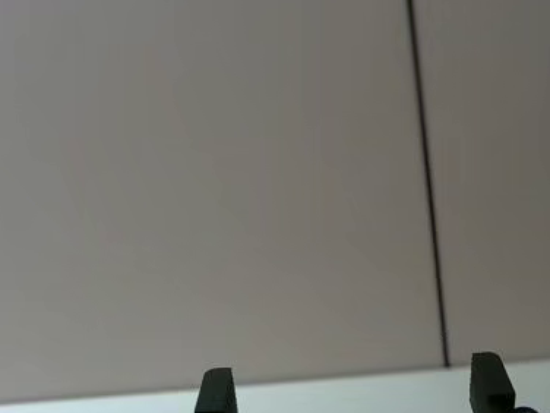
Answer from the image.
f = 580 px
how much farther the spot at <51, 306> is than the spot at <328, 245>: 8 cm.
the spot at <0, 382> distance to camera: 58 cm.
the spot at <481, 145> depth (from camera): 39 cm.
closer one (the spot at <269, 293>, the spot at <452, 3>): The spot at <452, 3>.
the spot at <6, 0> depth estimate: 42 cm.
direct distance the spot at <269, 293>–the spot at <328, 245>: 7 cm.
